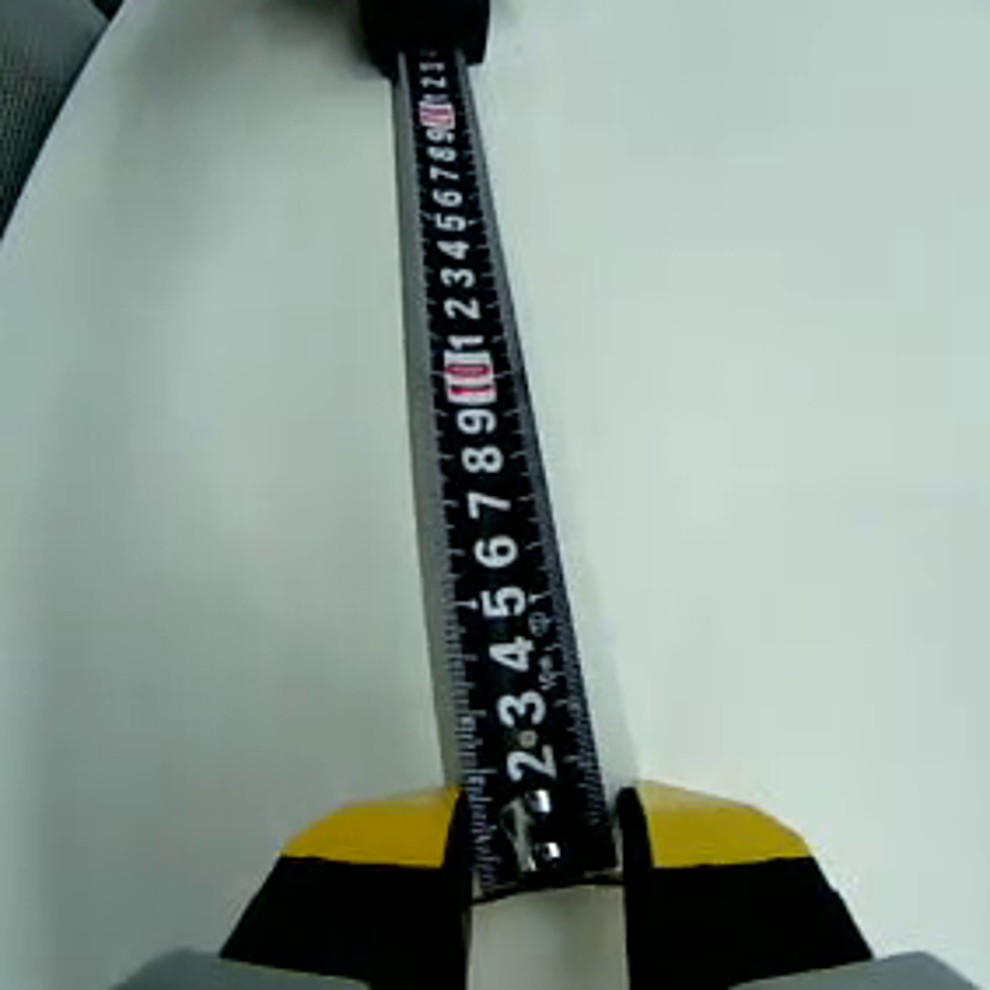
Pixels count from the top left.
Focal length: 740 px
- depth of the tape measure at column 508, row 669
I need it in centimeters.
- 12.9 centimeters
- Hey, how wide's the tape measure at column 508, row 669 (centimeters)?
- 2.4 centimeters
